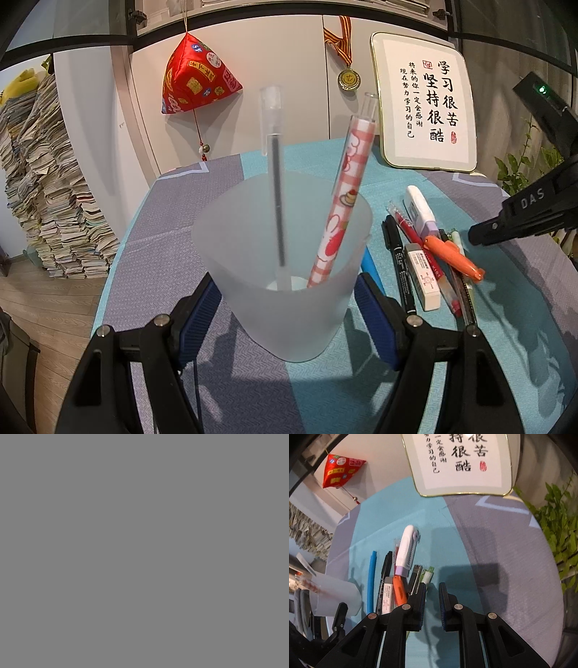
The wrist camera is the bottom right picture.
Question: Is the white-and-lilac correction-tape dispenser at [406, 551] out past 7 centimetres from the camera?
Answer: Yep

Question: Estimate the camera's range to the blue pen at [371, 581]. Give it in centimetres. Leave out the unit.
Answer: 16.9

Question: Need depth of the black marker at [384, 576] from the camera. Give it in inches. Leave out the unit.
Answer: 6.4

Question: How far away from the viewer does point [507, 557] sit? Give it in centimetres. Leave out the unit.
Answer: 12.9

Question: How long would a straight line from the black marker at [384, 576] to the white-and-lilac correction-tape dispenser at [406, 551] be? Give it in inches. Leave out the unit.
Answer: 2.2

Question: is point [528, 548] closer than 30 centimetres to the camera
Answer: Yep

